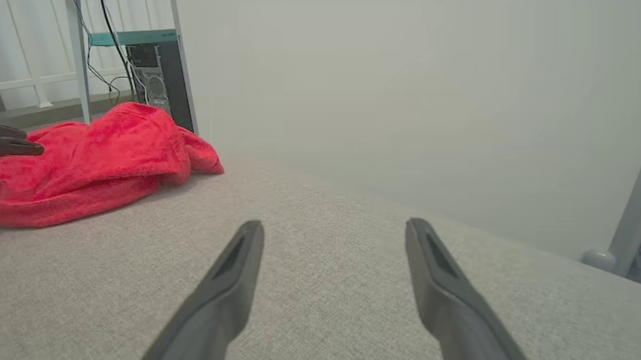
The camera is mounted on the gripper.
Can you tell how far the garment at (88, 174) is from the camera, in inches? approx. 12.0 in
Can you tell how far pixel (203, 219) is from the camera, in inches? approx. 12.1 in
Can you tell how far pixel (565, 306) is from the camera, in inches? approx. 8.1 in
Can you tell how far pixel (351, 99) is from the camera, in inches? approx. 26.4 in
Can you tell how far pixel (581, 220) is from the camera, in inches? approx. 19.2 in
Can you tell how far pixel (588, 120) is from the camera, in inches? approx. 17.6 in
